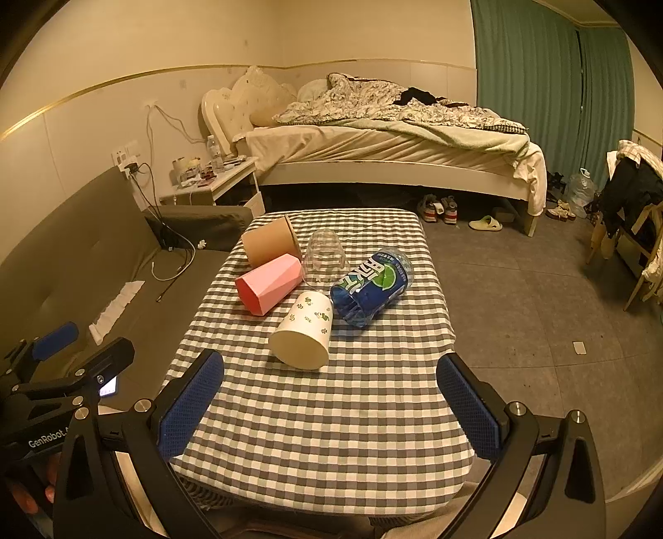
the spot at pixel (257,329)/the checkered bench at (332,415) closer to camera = The checkered bench at (332,415)
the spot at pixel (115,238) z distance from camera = 75.0 centimetres
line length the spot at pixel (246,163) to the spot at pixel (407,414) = 139.2 centimetres
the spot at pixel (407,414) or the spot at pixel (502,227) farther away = The spot at pixel (502,227)
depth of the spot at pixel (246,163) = 125.6 centimetres
